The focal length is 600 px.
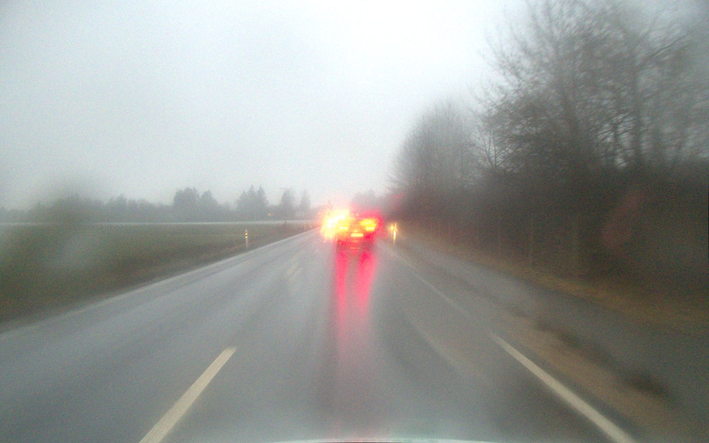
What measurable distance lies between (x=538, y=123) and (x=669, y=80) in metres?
3.86

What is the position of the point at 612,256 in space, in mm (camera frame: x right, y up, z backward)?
(7928, -1157, -18713)

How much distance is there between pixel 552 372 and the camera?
6.12m

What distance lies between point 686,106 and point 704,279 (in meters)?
4.38

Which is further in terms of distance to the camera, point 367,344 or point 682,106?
point 682,106

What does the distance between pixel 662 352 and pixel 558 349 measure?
4.79 feet

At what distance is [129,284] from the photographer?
1578 cm

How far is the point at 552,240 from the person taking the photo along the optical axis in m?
25.8

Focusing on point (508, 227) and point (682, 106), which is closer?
point (682, 106)

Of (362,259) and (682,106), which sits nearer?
(682,106)

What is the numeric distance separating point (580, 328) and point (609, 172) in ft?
40.1

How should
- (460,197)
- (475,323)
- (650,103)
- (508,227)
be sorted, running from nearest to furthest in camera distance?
(475,323) → (650,103) → (508,227) → (460,197)

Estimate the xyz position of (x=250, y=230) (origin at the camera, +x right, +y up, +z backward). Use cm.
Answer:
(-634, -71, -3456)

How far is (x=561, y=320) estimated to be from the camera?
893cm

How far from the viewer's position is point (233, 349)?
692 centimetres

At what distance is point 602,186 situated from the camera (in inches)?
777

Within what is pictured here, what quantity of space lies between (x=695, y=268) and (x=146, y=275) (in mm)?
14902

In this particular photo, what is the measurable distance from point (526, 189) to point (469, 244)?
897 cm

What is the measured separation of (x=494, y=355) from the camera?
6826mm

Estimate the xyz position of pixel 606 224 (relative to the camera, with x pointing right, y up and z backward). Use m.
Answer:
(8.98, -0.22, -21.73)

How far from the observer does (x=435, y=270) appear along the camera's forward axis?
18.7 m

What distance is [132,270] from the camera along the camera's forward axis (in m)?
17.1

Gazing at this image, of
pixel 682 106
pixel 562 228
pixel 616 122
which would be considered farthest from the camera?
pixel 562 228
